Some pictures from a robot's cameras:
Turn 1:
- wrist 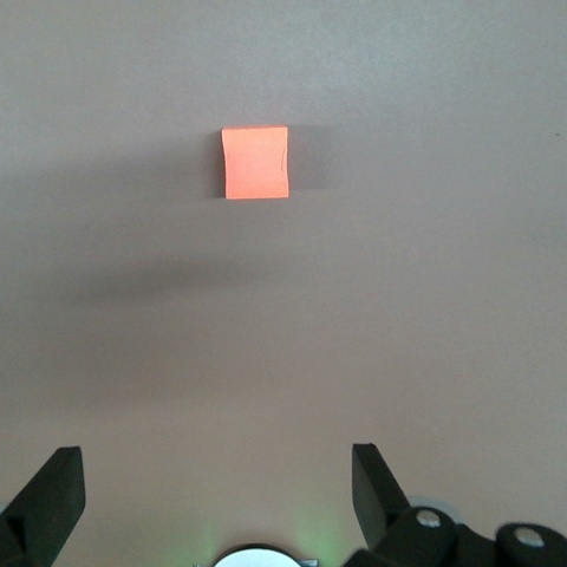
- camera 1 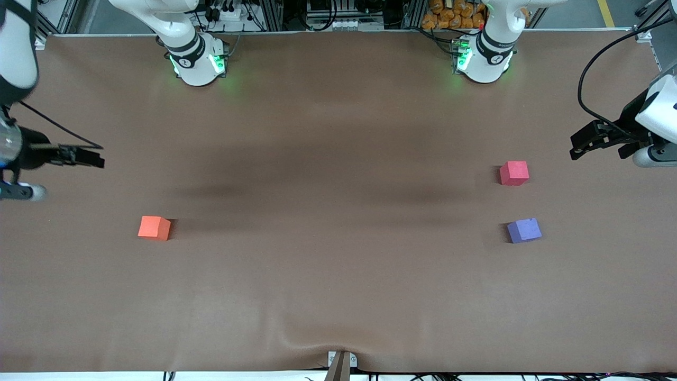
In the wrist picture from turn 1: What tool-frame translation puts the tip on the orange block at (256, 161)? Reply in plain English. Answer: Seen from the gripper's frame, the fingertips reach the orange block at (256, 161) by moving 0.021 m right, 0.144 m up and 0.282 m forward.
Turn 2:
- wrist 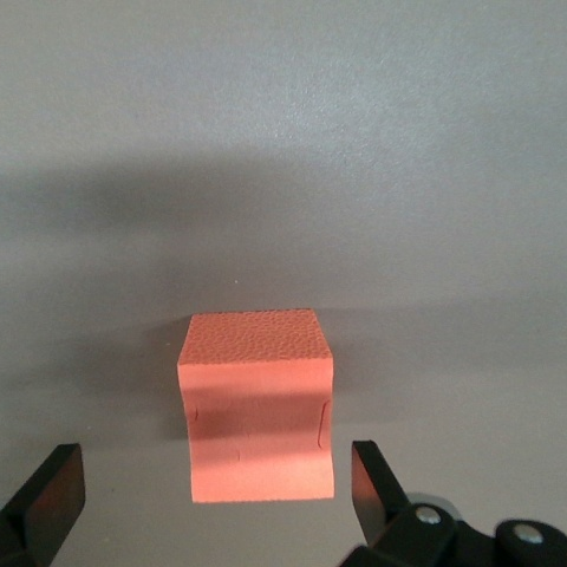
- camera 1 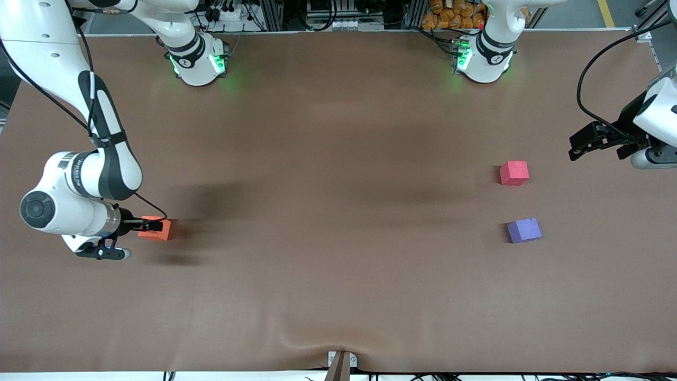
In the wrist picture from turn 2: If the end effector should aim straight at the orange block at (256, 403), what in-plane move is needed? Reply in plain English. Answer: Aligning the claw with the orange block at (256, 403) in the gripper frame takes 0.014 m right and 0.011 m up.
